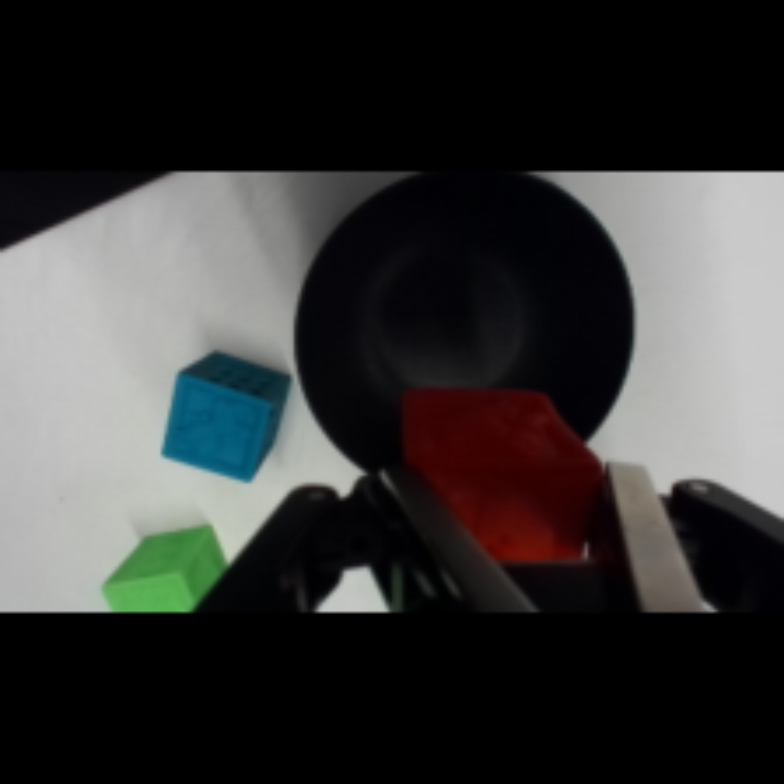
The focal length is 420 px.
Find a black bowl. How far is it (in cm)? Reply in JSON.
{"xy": [439, 281], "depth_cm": 26.7}
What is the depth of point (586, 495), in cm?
11.4
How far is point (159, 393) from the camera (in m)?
0.294
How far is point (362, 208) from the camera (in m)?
0.209
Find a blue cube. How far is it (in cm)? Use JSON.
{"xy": [225, 411], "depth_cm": 24.5}
